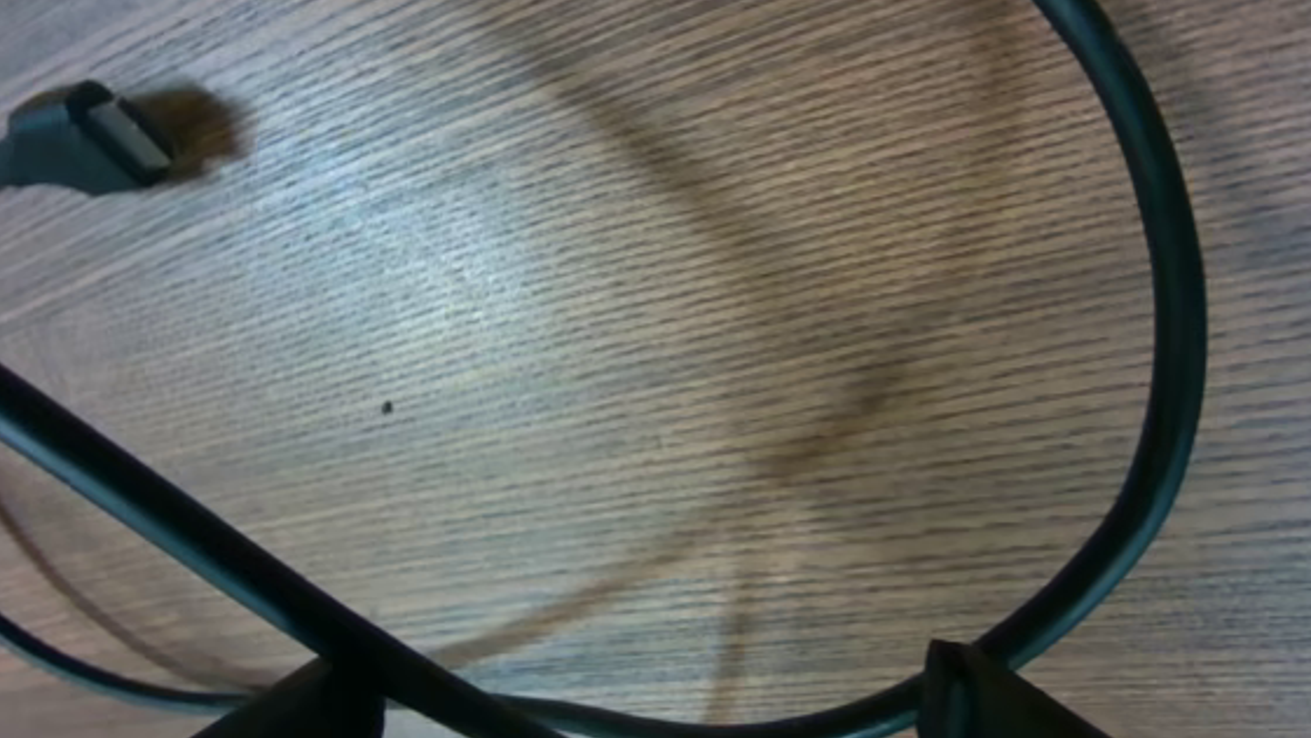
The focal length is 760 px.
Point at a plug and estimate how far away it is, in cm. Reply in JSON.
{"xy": [85, 144], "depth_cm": 15.2}
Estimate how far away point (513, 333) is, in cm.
15.6
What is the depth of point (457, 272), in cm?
15.5
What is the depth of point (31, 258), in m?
0.183
